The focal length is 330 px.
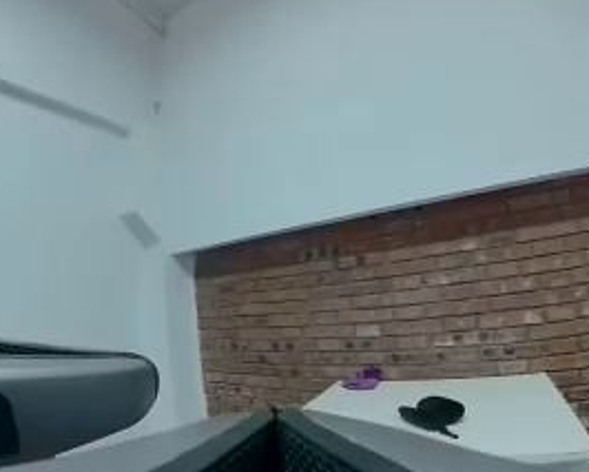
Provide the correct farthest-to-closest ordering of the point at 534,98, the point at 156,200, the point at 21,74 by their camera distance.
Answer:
1. the point at 156,200
2. the point at 21,74
3. the point at 534,98

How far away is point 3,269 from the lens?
1.115 meters

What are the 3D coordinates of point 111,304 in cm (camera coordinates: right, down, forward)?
(-93.0, 35.0, 155.0)

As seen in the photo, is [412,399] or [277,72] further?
[277,72]

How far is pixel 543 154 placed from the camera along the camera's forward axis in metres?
0.985

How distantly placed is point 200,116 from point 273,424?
1.894 meters

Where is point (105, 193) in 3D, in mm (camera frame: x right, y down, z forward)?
(-999, -227, 1613)

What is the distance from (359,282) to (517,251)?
62.5 centimetres

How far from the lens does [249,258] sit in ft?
5.523

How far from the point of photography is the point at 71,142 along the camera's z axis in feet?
4.833

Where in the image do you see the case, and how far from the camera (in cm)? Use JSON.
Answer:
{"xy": [439, 411], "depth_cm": 80.5}

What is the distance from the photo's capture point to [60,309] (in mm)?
1316

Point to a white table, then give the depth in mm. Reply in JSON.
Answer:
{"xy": [523, 433], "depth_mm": 654}

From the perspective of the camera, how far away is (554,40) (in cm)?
97.8

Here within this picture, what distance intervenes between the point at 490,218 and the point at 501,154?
249 mm

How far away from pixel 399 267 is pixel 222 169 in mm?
965

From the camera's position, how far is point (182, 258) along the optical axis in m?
1.827

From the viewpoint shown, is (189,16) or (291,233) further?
(189,16)

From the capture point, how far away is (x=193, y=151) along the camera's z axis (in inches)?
69.23
